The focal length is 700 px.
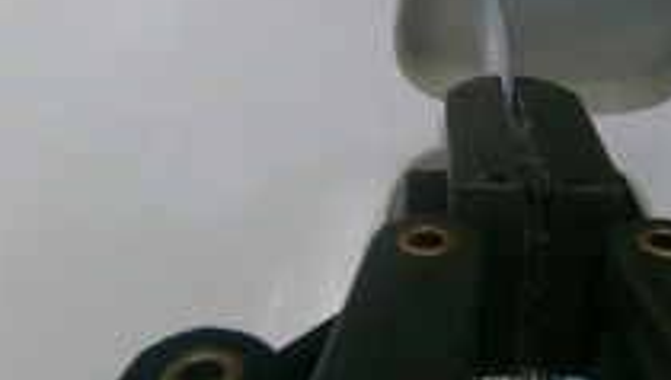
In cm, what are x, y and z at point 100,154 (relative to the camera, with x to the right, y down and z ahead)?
(-8.6, -1.4, 28.1)

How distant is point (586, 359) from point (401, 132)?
8.07 inches

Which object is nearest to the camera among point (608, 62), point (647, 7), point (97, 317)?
point (647, 7)

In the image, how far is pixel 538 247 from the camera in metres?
0.087

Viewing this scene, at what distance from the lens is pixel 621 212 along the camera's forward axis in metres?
0.084

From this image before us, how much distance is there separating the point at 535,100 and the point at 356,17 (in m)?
0.194

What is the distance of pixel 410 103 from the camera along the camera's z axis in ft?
0.951

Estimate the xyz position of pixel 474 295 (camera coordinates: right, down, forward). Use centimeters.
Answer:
(1.4, 1.1, 7.0)

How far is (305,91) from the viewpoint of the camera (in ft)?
0.954

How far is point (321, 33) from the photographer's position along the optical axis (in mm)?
299

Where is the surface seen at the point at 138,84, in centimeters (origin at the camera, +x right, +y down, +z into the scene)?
(-7.6, -4.2, 29.0)

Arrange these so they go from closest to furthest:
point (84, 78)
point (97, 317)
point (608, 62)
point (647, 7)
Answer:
point (647, 7) → point (608, 62) → point (97, 317) → point (84, 78)

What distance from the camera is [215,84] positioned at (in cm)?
29.1

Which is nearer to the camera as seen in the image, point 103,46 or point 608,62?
point 608,62

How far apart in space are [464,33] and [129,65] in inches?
6.99

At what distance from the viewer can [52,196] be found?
275 millimetres

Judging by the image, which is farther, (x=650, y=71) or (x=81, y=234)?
(x=81, y=234)

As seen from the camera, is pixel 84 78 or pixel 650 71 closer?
pixel 650 71

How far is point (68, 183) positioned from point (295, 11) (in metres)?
0.112

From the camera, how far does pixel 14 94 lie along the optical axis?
0.287 metres

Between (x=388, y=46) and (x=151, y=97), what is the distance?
0.098 metres

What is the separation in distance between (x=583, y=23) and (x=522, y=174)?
2.89 inches

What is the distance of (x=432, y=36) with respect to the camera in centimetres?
15.3
